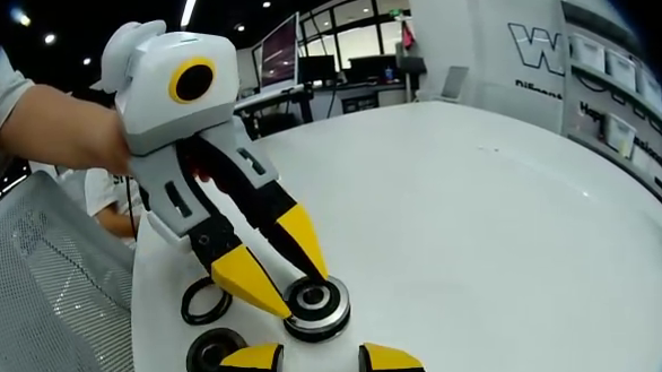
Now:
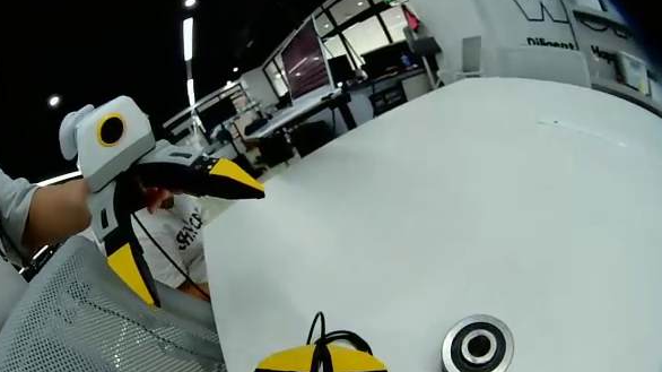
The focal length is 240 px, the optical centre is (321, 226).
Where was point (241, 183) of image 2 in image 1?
moved
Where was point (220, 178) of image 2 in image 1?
moved
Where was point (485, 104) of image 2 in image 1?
[436, 124]
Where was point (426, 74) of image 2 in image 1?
[405, 90]
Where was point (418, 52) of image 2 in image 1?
[403, 68]
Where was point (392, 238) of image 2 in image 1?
hidden
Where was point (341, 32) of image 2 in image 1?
[338, 33]
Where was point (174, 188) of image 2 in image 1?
moved
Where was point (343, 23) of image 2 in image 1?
[343, 25]
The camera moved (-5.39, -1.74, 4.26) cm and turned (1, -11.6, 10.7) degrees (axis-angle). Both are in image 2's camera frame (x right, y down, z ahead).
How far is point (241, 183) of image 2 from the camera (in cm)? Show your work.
In image 1: it moved, so can't triangulate
Depth by eye ~ 16.8 cm
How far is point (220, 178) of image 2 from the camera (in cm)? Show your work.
In image 1: it moved, so can't triangulate
Depth by eye ~ 16.7 cm
